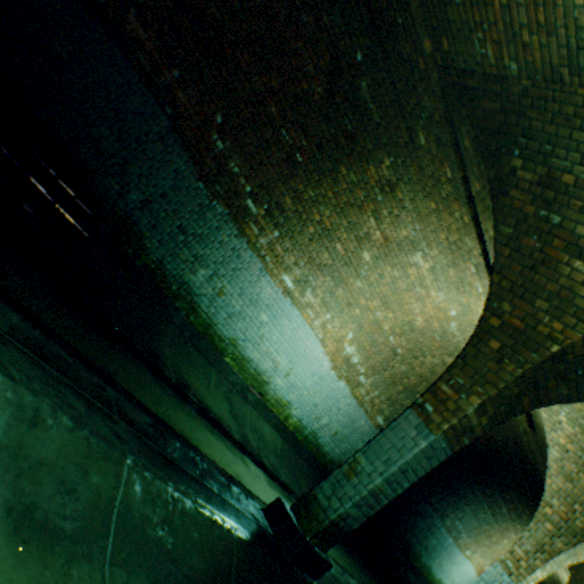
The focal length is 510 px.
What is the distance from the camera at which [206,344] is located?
358 inches

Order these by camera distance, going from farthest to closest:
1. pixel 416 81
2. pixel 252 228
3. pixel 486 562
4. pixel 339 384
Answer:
1. pixel 486 562
2. pixel 339 384
3. pixel 252 228
4. pixel 416 81

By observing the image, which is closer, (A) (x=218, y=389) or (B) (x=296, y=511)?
(B) (x=296, y=511)

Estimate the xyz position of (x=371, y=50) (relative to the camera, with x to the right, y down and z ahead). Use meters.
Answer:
(1.00, -2.92, 6.56)

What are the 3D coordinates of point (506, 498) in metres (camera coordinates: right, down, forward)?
(6.92, 6.68, 15.45)

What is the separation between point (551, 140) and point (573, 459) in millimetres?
5673

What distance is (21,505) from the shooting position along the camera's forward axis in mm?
2322

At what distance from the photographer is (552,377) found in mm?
4760

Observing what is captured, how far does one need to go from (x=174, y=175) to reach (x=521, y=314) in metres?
5.22

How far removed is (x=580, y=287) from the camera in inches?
177

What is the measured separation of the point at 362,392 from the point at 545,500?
14.7 feet

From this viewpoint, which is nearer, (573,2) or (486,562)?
(573,2)

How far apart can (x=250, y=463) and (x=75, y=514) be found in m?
6.39

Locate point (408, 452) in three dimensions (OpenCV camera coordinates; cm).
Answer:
(113, 156, 473)

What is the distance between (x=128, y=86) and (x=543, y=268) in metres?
5.57

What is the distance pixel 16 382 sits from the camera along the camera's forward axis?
8.47 feet

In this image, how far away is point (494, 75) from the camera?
5047 mm

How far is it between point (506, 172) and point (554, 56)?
119 centimetres

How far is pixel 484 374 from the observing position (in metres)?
4.85

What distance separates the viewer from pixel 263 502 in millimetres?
6900

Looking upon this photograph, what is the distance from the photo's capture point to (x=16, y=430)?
248 cm

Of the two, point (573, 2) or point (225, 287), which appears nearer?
point (573, 2)

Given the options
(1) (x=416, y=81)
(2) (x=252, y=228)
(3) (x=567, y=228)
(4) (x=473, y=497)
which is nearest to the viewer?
(3) (x=567, y=228)
